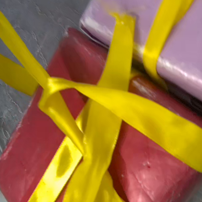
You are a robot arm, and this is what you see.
distance between the red-box bow near [55, 87] and the surface at [22, 166] (cm) = 8
viewer distance to the red-box bow near [55, 87] (cm) = 14
camera-to-surface at [10, 9] distance (cm) = 37
the surface at [22, 166]/the surface at [179, 103] farther from lens = surface at [22, 166]
depth to the surface at [91, 10] (cm) = 17
the surface at [101, 49] camera depth (cm) = 17
farther target (the surface at [163, 115], the surface at [137, 67]) = surface at [137, 67]
